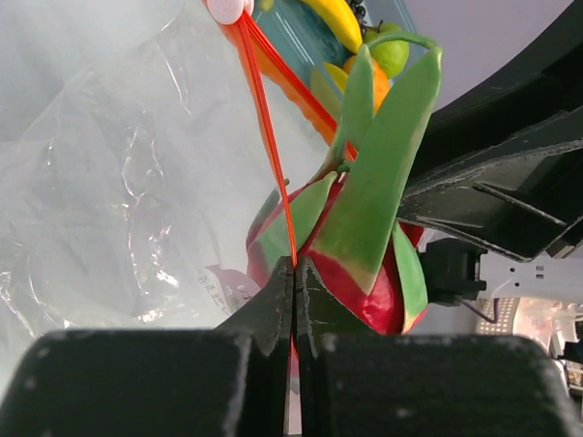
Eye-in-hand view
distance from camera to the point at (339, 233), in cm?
I'd estimate 14.3 centimeters.
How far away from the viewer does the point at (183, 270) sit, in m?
Approximately 0.355 meters.
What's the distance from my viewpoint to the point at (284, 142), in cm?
The depth is 46.5 centimeters.
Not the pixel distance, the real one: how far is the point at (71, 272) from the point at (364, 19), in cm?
I'd say 49.3 centimeters.
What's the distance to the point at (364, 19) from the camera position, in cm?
The camera is 53.9 centimeters from the point at (364, 19).
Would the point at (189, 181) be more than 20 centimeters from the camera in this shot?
Yes
